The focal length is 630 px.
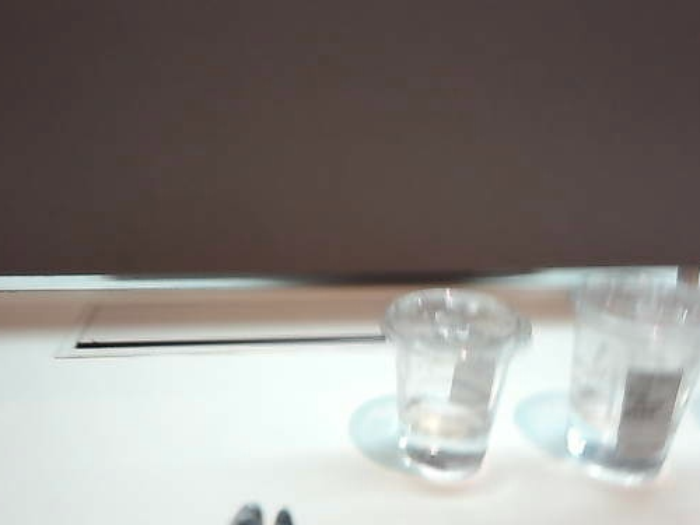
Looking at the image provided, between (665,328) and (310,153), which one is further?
(310,153)

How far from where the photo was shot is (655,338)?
0.399m

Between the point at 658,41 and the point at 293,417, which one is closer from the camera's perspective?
the point at 293,417

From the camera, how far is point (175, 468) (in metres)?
0.429

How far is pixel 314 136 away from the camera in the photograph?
64.7 cm

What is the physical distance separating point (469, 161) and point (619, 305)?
29.2 centimetres

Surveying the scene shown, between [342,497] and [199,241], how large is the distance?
356 mm

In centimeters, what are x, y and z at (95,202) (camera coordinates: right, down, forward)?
(-26.0, -6.2, 64.6)

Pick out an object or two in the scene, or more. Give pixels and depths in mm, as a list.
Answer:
- coffee cup (451,381): 407 mm

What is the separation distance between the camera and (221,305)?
684 mm

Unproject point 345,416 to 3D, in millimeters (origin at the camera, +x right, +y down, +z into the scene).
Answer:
(-4, 121, 497)

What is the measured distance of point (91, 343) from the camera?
58.9 cm

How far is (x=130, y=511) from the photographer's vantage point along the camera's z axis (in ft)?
1.275

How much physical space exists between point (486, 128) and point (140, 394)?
42.7 centimetres

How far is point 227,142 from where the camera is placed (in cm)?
63.8

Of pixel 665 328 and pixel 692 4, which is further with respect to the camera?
pixel 692 4

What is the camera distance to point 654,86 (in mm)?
673

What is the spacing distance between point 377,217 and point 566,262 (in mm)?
233
